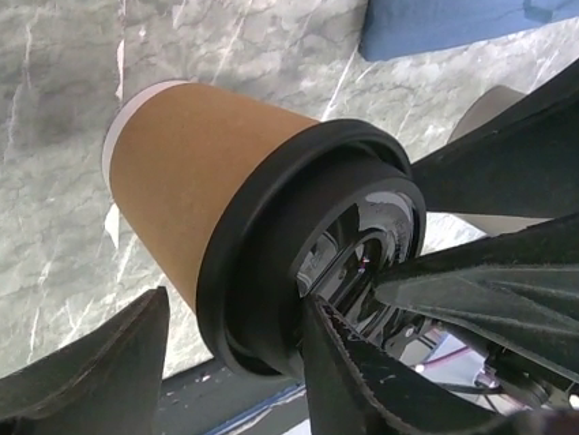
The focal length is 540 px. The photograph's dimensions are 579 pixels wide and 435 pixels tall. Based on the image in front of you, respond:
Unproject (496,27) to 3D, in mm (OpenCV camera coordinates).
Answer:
(132, -121, 353)

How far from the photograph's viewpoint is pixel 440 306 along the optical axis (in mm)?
172

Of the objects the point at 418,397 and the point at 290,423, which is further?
the point at 290,423

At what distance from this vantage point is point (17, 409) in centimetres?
6.5

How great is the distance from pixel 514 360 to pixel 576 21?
28.1cm

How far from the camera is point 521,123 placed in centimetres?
16.5

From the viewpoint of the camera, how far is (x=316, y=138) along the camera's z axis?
145 mm

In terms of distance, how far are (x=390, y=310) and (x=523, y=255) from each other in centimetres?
5.8

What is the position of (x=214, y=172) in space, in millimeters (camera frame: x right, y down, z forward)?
(-21, -13, 152)

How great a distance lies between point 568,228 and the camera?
0.14 m

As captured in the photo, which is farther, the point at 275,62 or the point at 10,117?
the point at 275,62

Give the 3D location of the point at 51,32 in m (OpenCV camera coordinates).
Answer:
(-0.079, -0.061, 0.173)

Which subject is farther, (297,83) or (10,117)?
(297,83)

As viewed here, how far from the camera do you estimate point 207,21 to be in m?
0.21

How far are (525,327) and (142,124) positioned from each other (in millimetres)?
144

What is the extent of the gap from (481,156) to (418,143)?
19.8 centimetres

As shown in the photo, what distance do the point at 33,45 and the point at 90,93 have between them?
0.03 m

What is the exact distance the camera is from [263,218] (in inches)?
5.60

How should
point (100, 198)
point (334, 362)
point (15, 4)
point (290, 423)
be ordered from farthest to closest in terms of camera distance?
point (290, 423) → point (100, 198) → point (15, 4) → point (334, 362)

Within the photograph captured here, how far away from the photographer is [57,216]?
206 mm

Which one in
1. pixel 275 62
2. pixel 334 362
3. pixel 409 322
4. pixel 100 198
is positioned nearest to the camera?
pixel 334 362

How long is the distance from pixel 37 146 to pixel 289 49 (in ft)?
0.40

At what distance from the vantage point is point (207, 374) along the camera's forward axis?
329mm
